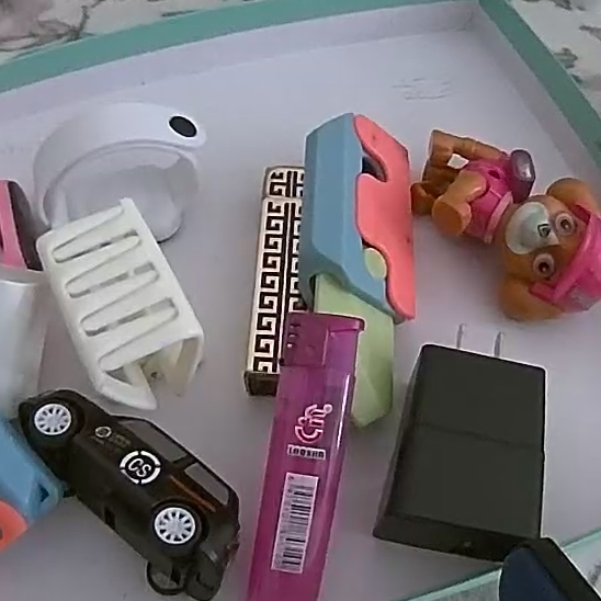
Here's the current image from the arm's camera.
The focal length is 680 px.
How broad is the black toy car? Round it.

1 inch

Depth of the black toy car from the viewer? Round it.

6 inches

Compare the depth of the shallow mint-green cardboard tray and the magenta plastic lighter; which is closer to the camera?

the magenta plastic lighter

